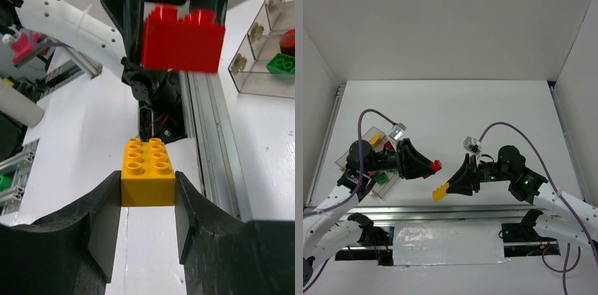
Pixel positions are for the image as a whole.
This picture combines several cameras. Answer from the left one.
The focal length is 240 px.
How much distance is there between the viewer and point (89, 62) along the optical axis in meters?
0.76

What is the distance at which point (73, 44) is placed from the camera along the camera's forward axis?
42.2 centimetres

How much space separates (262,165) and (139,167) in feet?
0.92

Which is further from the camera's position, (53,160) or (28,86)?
(28,86)

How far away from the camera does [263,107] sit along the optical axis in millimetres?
400

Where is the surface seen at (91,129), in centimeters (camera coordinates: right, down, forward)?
(-14.7, -4.6, 64.5)

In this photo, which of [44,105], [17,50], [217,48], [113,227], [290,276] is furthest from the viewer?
[17,50]

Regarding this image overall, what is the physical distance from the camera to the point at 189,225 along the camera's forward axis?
75mm

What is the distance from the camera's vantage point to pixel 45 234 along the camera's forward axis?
4.9 centimetres

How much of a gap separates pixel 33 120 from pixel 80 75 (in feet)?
0.73

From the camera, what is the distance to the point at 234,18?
0.56m

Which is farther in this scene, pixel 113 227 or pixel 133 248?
pixel 133 248

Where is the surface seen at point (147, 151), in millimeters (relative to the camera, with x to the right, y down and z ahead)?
(0, 3, 169)

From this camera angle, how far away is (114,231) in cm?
11.9

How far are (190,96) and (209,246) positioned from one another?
0.50 m

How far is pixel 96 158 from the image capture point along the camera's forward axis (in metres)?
0.58

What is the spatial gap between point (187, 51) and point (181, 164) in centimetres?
34.3
